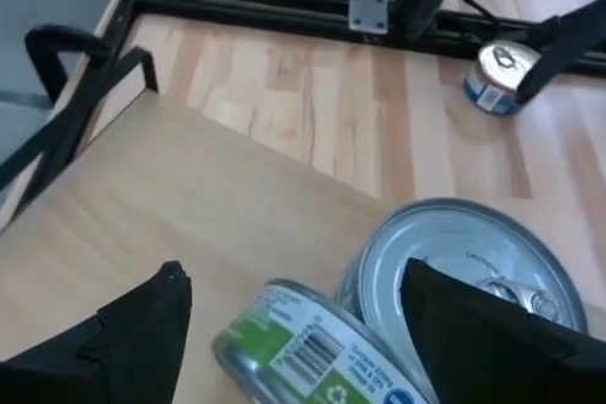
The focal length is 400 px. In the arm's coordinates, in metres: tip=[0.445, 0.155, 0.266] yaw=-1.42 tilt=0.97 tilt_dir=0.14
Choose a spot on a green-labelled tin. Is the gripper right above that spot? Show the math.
Green-labelled tin: pixel (323, 363)
Spot straight below the gripper: (291, 306)
Offset right in the image ≈ 0.008 m
Offset up in the image ≈ -0.018 m
Image right, in the arm's axes = (cos(yaw), sin(yaw)) = (cos(-1.42), sin(-1.42)) = (0.150, -0.989)
Image up, in the arm's axes = (-sin(yaw), cos(yaw)) = (0.989, 0.150)
Move = offset right * image right + offset up * image up = 0.008 * (0.150, -0.989) + (-0.018) * (0.989, 0.150) = (-0.017, -0.011) m
New position = tip + move = (0.445, 0.155) + (-0.017, -0.011) = (0.428, 0.144) m
Distance to move = sqrt((-0.017)^2 + (-0.011)^2) = 0.02025 m
Lined up (within 0.02 m)? 0.02025 >= 0.02, so no
